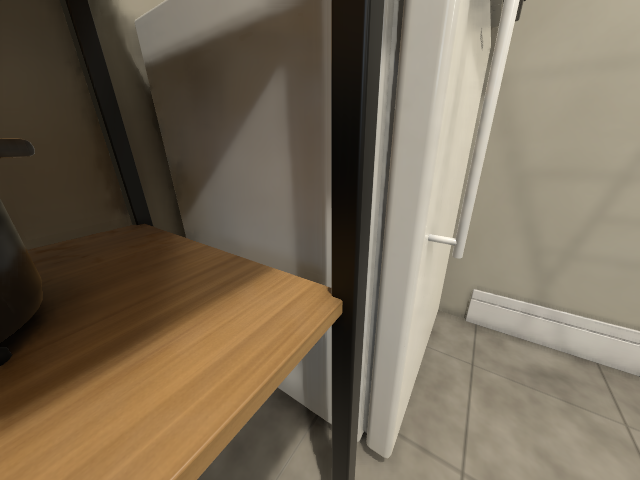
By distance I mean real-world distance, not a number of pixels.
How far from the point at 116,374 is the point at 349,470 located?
1.175ft

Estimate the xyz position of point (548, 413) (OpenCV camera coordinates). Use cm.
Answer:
(55.5, 42.2, 58.5)

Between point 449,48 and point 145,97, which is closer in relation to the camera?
point 449,48

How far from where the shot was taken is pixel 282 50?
316 mm

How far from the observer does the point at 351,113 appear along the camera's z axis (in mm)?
183

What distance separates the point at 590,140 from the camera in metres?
0.59

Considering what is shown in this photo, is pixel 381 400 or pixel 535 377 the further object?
pixel 535 377

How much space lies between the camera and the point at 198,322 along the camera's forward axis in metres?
0.22

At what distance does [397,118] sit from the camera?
267 millimetres

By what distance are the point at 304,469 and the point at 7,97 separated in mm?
846

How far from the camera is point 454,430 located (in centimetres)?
55.4

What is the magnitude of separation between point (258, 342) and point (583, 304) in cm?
96.1

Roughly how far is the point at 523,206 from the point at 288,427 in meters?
0.87

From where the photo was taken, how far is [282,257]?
0.45 metres

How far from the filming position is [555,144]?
2.054 ft

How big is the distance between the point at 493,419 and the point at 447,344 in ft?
0.76

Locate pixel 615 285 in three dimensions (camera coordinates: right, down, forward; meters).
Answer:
(0.796, 0.123, 0.648)

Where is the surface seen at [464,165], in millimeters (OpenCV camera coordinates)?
(368, -190, 613)

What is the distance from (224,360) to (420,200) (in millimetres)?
254

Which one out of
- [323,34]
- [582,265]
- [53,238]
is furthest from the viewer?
[582,265]

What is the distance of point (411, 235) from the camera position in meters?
0.30

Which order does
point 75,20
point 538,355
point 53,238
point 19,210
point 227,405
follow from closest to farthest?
point 227,405 < point 75,20 < point 19,210 < point 53,238 < point 538,355

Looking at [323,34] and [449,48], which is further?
[323,34]
